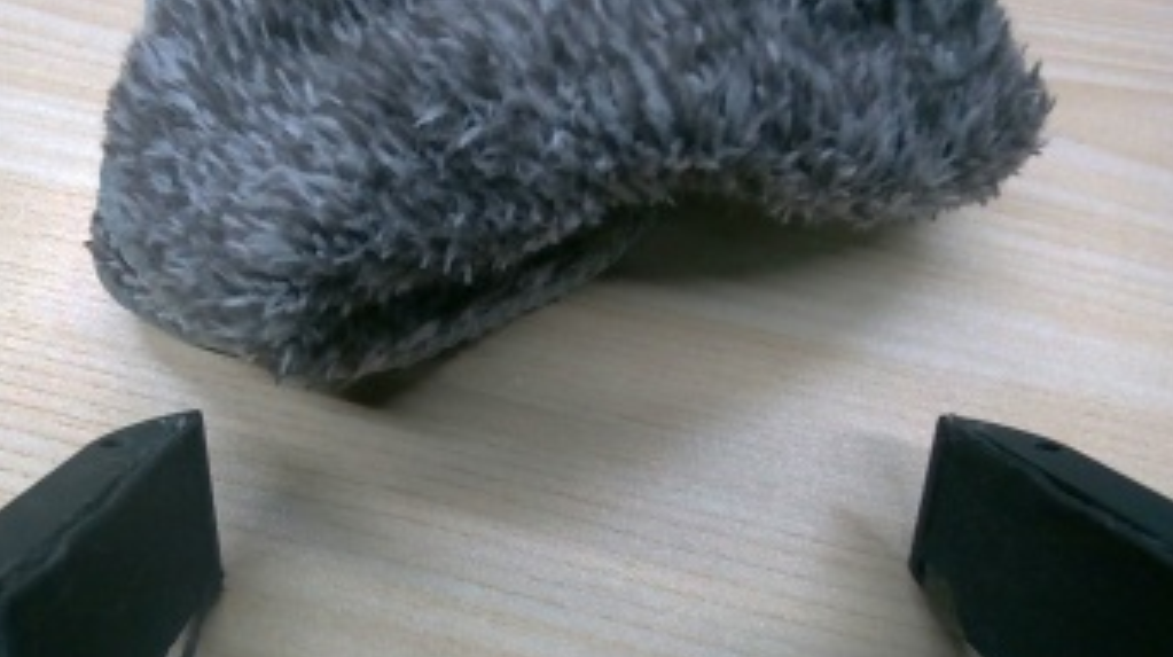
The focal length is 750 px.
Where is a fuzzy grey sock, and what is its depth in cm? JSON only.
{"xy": [545, 149], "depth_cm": 7.8}
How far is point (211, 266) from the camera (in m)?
0.085
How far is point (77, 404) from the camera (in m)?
0.110
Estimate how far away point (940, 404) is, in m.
0.110
